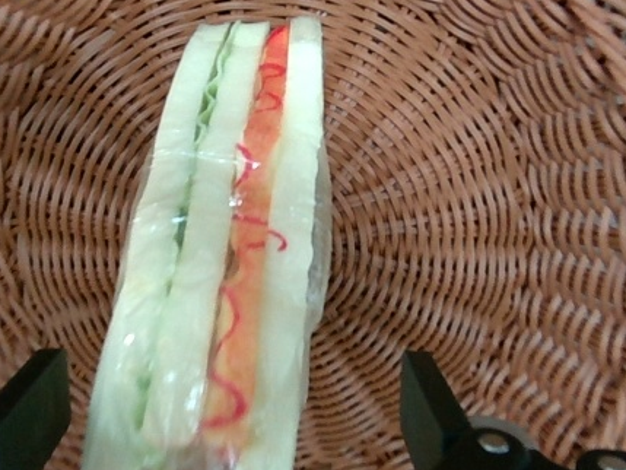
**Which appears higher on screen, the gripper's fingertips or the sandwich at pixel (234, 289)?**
the sandwich at pixel (234, 289)

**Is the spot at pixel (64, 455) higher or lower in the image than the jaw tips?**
lower

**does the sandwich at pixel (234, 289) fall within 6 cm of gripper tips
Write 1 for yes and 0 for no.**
1

